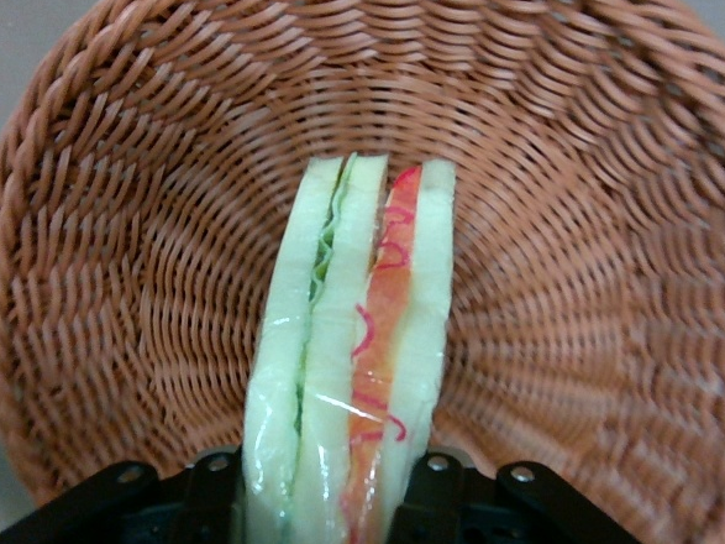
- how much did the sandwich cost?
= can't tell from the photo
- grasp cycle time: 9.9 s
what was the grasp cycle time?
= 9.9 s
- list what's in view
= wrapped sandwich, wicker basket, black gripper jaws
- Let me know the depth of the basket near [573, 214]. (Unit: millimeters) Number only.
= 187
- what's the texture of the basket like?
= It has a woven wicker texture with curved, overlapping brown strands.
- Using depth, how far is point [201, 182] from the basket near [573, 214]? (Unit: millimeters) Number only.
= 153
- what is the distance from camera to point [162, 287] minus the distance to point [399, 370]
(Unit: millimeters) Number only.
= 95
